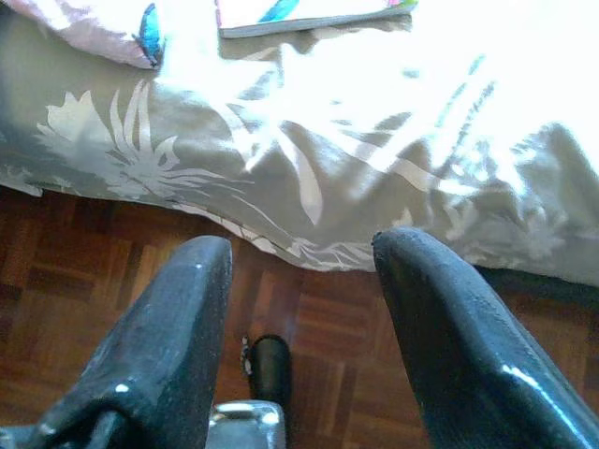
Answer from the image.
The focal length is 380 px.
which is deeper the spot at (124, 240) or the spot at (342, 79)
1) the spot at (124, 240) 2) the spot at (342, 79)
1
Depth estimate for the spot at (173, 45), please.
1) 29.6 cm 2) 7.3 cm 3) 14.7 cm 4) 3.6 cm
1
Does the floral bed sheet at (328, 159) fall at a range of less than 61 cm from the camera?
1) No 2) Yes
2
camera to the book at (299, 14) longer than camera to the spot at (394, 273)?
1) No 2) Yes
2
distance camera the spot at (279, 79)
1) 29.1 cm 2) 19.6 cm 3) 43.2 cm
1
